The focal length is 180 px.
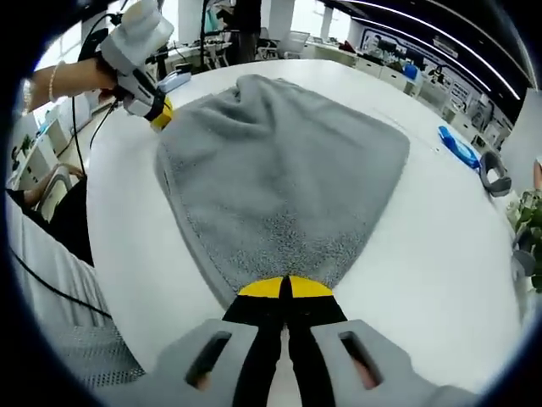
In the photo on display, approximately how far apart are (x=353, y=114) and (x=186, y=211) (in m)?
0.294

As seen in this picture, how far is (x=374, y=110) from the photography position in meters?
0.350

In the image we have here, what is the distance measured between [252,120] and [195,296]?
0.674 ft

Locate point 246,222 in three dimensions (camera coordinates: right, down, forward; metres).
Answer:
(-0.028, 0.020, 0.141)

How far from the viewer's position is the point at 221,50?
4.921 ft

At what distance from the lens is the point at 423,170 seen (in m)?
0.227

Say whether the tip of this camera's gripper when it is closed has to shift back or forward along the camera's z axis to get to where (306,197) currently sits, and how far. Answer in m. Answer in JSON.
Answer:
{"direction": "forward", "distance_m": 0.026}

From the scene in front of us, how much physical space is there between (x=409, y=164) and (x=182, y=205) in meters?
0.312

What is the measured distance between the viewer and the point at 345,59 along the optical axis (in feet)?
8.098

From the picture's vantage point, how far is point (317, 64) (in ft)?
2.097

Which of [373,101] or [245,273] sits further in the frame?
[373,101]

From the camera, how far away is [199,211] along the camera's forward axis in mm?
143

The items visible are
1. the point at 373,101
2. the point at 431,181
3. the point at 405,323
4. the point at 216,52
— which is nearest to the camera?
the point at 405,323

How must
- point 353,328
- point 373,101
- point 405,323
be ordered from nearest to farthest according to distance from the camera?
1. point 353,328
2. point 405,323
3. point 373,101

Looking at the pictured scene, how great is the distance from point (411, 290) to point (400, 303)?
19mm

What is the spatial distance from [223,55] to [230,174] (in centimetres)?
230.9

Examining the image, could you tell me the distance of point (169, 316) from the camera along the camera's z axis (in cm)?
9.1

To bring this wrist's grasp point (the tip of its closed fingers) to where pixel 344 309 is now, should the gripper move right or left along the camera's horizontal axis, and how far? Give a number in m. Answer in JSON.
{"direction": "right", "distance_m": 0.036}

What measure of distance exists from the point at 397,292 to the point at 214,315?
0.486 feet

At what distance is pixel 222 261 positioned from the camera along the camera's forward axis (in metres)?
0.121

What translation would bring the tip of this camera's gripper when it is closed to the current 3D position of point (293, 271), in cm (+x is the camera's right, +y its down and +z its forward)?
(-0.2, -0.2, -0.7)

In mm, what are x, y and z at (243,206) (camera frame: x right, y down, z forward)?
(-31, 8, 149)

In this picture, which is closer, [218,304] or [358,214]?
[218,304]

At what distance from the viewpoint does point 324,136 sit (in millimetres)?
214

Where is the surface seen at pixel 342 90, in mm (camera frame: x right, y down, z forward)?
(170, -295, 409)

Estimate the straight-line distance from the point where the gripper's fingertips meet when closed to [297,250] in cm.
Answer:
1.6
